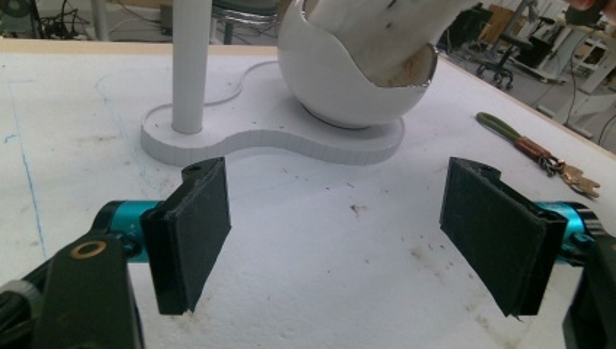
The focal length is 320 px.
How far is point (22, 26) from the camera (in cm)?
117.0
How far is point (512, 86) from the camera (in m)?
2.97
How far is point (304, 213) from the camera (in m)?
0.21
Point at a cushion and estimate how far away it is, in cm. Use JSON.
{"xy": [378, 28], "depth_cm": 22.3}
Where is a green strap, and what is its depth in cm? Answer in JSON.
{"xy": [544, 156], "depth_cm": 37.9}
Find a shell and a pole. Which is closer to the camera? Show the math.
Shell: pixel (342, 80), depth ~ 22.9 cm
Pole: pixel (191, 58), depth ~ 18.9 cm
Depths: 18.9 < 22.9
Closer: pole
